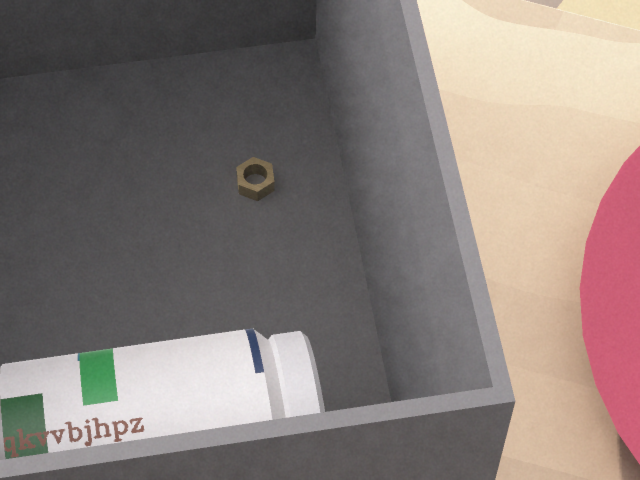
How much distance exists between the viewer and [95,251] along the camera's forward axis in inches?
31.34

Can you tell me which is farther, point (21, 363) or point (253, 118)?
point (253, 118)

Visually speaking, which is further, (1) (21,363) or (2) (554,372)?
(2) (554,372)

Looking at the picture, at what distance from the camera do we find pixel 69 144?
32.44 inches

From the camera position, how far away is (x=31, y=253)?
0.795m

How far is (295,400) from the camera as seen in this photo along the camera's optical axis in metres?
0.668

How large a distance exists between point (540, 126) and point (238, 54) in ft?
0.475

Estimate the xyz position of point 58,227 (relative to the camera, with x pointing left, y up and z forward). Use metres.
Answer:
(0.115, 0.006, 0.802)

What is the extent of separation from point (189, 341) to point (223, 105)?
0.176 m

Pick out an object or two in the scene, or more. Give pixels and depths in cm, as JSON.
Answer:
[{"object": "nut", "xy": [252, 169], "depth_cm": 81.4}]

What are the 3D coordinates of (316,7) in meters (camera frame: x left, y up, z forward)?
(0.002, 0.107, 0.835)

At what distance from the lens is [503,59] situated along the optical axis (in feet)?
2.807

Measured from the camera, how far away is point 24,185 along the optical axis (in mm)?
813

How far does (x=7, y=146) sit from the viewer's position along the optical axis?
823 mm

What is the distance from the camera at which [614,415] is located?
739 millimetres

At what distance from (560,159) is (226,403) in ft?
0.785

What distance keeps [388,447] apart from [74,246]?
0.296 m

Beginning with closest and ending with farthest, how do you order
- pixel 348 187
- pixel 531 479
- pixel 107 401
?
pixel 107 401 → pixel 531 479 → pixel 348 187
